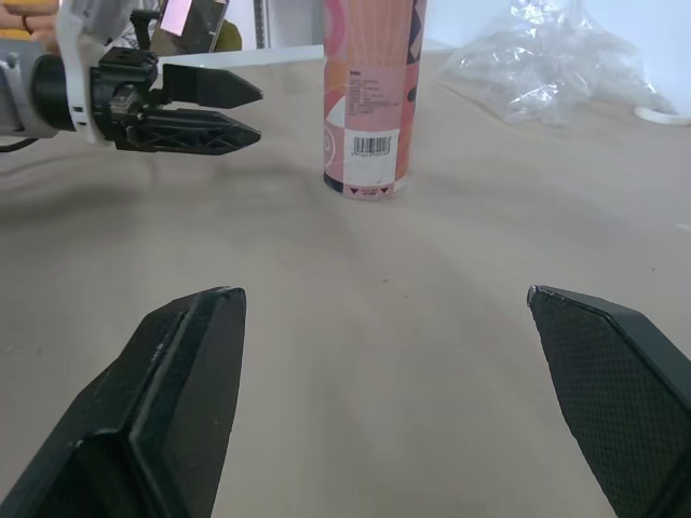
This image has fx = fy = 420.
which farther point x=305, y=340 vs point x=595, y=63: point x=595, y=63
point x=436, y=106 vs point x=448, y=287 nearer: point x=448, y=287
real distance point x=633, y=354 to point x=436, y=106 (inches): 18.8
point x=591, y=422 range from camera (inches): 3.0
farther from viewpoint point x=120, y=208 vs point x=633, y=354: point x=120, y=208
